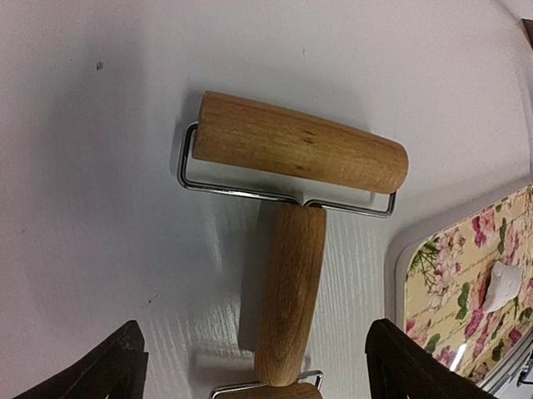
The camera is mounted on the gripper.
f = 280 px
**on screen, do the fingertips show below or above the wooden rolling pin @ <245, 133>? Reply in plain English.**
In the photo, the fingertips are below the wooden rolling pin @ <245, 133>.

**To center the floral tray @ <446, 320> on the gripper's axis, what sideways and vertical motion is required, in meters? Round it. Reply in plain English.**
Aligning the claw with the floral tray @ <446, 320> in the end effector's frame takes 0.16 m to the right and 0.09 m down.

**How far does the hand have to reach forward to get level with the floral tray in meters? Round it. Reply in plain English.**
Along where the gripper points, the separation between its tips and the floral tray is 0.06 m.

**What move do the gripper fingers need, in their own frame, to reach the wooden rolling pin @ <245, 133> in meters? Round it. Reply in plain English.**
My fingers reach the wooden rolling pin @ <245, 133> once I move 0.01 m to the left, 0.06 m up and 0.05 m forward.

